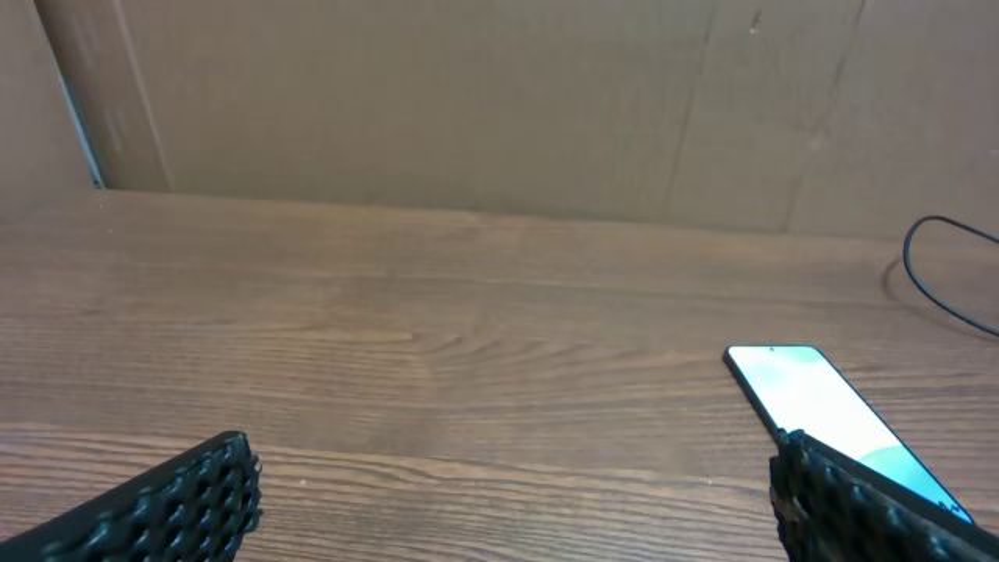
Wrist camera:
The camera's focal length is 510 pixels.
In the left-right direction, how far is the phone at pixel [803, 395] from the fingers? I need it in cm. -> My estimate is 20.9 centimeters right.
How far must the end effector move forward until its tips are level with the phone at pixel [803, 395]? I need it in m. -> That'd be 0.208 meters.
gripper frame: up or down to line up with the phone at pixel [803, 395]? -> The gripper should go down.
